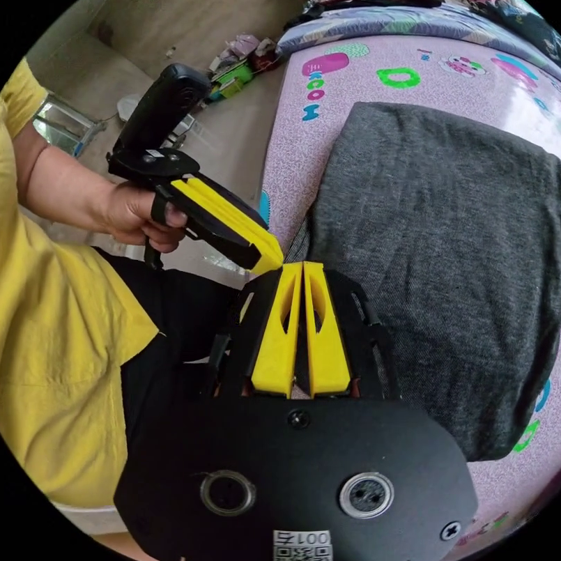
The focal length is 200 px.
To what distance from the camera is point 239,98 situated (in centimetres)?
180.7

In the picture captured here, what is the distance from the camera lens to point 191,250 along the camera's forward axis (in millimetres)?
1577

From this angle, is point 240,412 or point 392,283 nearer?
point 240,412

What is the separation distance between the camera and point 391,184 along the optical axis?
0.581 feet

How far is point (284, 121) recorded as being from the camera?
31.5cm

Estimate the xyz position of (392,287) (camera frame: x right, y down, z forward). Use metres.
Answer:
(0.097, 0.007, 0.154)

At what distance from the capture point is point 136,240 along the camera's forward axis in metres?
0.16

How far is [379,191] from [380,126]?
108 millimetres

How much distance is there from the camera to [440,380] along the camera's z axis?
0.383 feet

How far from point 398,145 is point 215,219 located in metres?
0.23

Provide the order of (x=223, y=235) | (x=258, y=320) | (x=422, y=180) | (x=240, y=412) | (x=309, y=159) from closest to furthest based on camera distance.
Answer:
(x=240, y=412)
(x=258, y=320)
(x=223, y=235)
(x=422, y=180)
(x=309, y=159)

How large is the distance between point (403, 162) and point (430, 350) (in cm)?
20.4

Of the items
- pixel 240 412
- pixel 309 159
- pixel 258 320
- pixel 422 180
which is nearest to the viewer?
pixel 240 412

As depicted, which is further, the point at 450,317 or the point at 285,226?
the point at 285,226

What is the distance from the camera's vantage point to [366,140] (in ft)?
0.62

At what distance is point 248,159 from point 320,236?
5.281ft

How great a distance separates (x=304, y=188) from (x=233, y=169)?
1557mm

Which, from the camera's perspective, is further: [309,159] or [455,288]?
[309,159]

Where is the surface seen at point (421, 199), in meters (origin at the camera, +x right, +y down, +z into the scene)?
(0.147, -0.083, 0.160)

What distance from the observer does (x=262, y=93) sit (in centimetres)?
158.8

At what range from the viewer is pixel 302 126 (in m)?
0.29

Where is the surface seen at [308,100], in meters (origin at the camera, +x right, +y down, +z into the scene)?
(0.050, -0.367, 0.296)

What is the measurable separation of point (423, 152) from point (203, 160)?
2.20 meters
